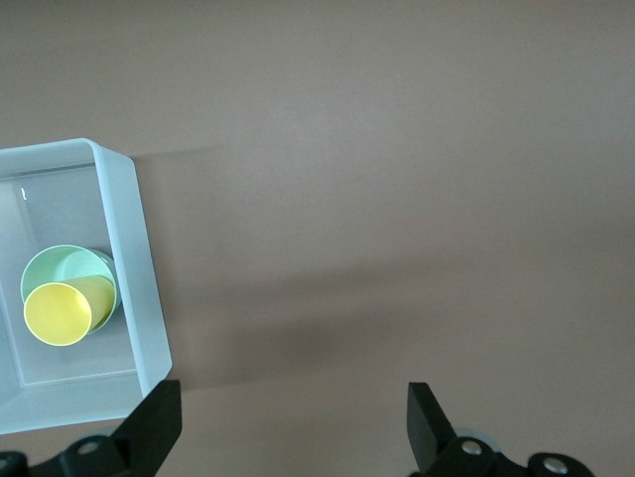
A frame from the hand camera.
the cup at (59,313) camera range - 44.8 centimeters
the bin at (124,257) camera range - 44.1 centimeters
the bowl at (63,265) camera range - 53.0 centimeters
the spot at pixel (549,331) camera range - 54.4 centimeters
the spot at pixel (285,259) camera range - 52.9 centimeters
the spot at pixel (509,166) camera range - 51.5 centimeters
